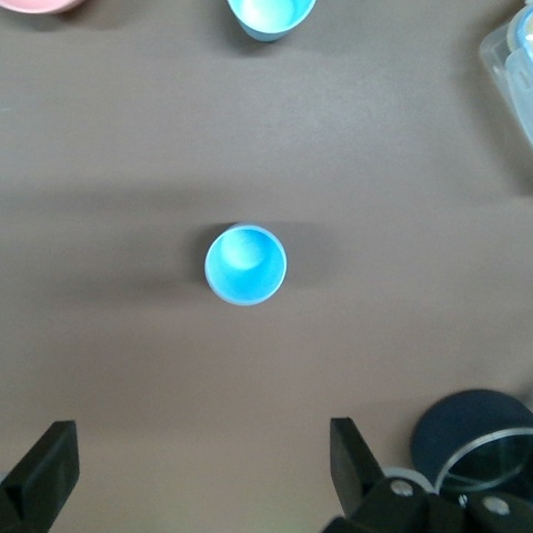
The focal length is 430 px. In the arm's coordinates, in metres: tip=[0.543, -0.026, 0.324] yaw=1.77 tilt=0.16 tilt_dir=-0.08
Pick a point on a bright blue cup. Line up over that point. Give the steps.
Bright blue cup: at (247, 261)
Where the gripper would land: (233, 244)
Error right in the picture ≈ 0.014 m
Error up in the picture ≈ -0.020 m
Picture right, in the arm's axes = (cos(yaw), sin(yaw)) = (cos(1.77), sin(1.77)) = (-0.198, 0.980)
Picture up, in the arm's axes = (-sin(yaw), cos(yaw)) = (-0.980, -0.198)
Move = error right · picture right + error up · picture up = 0.014 · (-0.198, 0.980) + (-0.020) · (-0.980, -0.198) = (0.017, 0.018) m
Goal = tip + move = (0.543, -0.026) + (0.017, 0.018) = (0.560, -0.008) m
Distance to move = √(0.017² + 0.018²) = 0.025 m
Lined up before the move (within 0.02 m)? 0.025 ≥ 0.02, so no
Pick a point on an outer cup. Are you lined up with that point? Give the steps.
Outer cup: at (476, 441)
Where the gripper would land: (233, 244)
Error right in the picture ≈ 0.262 m
Error up in the picture ≈ -0.207 m
Picture right, in the arm's axes = (cos(yaw), sin(yaw)) = (cos(1.77), sin(1.77)) = (-0.198, 0.980)
Picture up, in the arm's axes = (-sin(yaw), cos(yaw)) = (-0.980, -0.198)
Move = error right · picture right + error up · picture up = 0.262 · (-0.198, 0.980) + (-0.207) · (-0.980, -0.198) = (0.151, 0.298) m
Goal = tip + move = (0.543, -0.026) + (0.151, 0.298) = (0.694, 0.272) m
Distance to move = √(0.151² + 0.298²) = 0.334 m
Lined up (within 0.02 m)? 0.334 ≥ 0.02, so no
